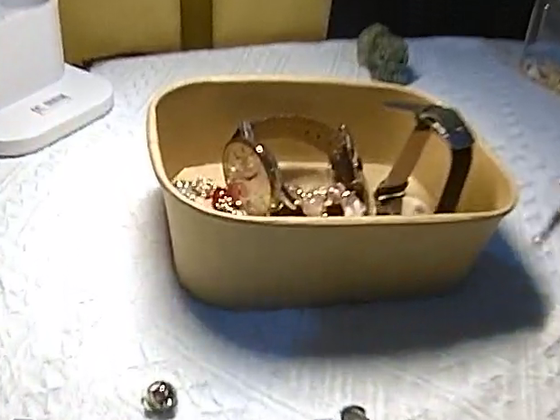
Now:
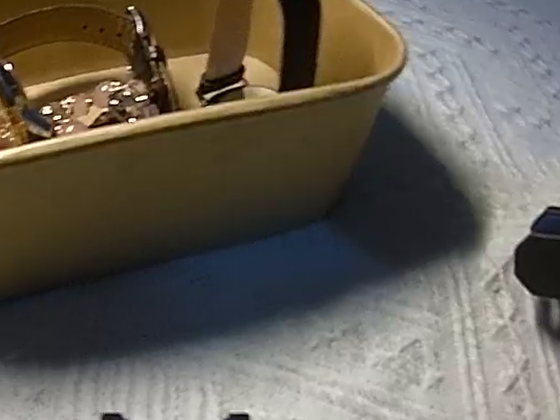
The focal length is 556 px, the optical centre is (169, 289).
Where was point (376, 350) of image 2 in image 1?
[475, 377]
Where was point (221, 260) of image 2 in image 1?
[386, 309]
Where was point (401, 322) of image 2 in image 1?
[491, 363]
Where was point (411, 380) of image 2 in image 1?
[493, 398]
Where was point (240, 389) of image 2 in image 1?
[396, 387]
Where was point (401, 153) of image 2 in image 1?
[499, 258]
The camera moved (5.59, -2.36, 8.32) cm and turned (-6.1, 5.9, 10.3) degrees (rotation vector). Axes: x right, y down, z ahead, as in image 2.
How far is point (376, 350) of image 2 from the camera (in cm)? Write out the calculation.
In image 1: (475, 377)
Lens distortion: too large to triangulate
Depth ≈ 14.2 cm
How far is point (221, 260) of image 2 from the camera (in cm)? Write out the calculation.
In image 1: (386, 309)
Lens distortion: too large to triangulate
Depth ≈ 16.2 cm
